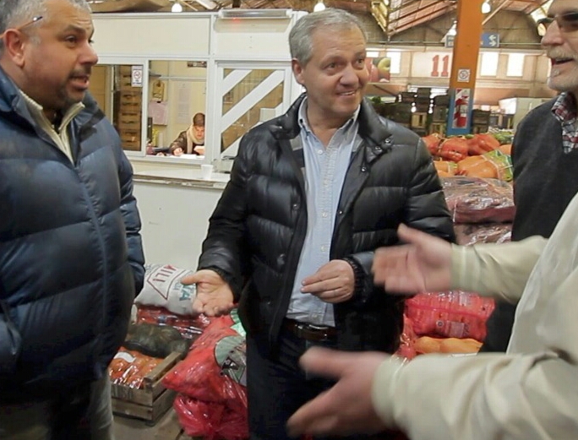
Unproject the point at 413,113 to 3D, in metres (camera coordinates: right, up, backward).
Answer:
(1.62, 1.38, -6.52)

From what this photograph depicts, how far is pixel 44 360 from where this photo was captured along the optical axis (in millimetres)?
1376

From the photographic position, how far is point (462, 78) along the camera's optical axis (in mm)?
6308

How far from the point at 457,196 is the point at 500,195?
9.4 inches

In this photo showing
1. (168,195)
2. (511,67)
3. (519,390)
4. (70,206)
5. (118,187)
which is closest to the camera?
(519,390)

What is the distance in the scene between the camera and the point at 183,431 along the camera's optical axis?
2434mm

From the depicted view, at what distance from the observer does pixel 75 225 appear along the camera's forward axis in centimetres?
141

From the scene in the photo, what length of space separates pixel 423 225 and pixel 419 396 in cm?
111

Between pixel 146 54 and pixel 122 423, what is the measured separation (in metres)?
3.95

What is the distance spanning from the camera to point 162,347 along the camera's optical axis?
3.04 meters

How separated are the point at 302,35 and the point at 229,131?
3.93m

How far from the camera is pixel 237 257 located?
5.75ft

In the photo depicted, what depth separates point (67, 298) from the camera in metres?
1.40

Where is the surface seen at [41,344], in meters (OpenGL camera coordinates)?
(-0.67, -0.33, -1.36)

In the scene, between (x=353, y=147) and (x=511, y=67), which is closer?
(x=353, y=147)

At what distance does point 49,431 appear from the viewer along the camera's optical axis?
1.52 metres

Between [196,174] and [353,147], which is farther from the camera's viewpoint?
[196,174]

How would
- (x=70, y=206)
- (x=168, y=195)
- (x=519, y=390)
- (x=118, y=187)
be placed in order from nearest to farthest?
1. (x=519, y=390)
2. (x=70, y=206)
3. (x=118, y=187)
4. (x=168, y=195)

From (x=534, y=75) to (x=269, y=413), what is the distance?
64.6 feet

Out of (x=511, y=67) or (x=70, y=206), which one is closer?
(x=70, y=206)

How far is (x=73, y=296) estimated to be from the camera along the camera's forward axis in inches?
55.6

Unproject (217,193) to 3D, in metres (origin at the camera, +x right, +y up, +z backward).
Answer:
(-0.54, 0.20, -3.81)

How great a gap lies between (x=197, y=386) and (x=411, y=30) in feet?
62.8
